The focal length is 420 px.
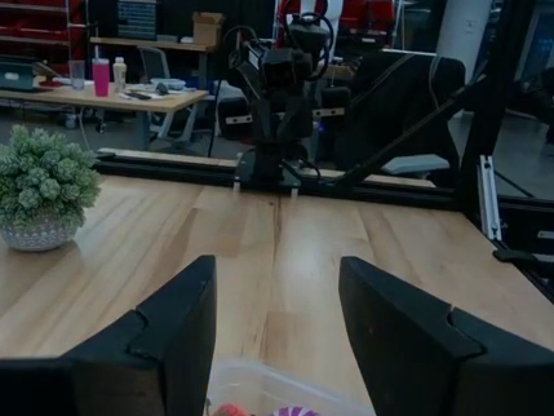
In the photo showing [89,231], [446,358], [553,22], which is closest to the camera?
[446,358]

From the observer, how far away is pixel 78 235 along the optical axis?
550mm

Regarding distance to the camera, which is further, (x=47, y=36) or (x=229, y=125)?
(x=47, y=36)

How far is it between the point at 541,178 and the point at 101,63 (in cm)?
338.7

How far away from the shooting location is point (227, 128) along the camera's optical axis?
627 millimetres

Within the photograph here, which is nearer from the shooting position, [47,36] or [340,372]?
[340,372]

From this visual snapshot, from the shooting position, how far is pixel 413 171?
1.54m

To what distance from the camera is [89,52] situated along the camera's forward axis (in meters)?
4.11

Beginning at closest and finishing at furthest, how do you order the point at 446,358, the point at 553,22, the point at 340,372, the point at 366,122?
the point at 446,358 < the point at 340,372 < the point at 366,122 < the point at 553,22

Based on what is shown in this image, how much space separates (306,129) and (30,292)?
0.41 metres

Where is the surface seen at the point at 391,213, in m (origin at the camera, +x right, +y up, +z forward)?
(0.203, -0.010, 0.764)

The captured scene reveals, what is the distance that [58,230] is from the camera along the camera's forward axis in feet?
1.57

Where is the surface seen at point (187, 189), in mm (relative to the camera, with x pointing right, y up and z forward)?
(-166, 35, 767)

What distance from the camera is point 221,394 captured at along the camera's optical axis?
0.28 metres

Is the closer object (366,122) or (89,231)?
(89,231)

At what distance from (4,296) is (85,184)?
14.9cm

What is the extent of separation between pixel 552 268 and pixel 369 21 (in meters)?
2.98

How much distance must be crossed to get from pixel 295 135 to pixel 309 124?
0.99 inches

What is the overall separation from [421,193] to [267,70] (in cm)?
42.4

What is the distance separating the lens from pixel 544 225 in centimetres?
84.1

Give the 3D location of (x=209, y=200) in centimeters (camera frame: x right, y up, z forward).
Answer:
(-11.8, 1.2, 72.2)

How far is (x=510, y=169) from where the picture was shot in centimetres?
368.0

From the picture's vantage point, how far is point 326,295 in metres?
0.48
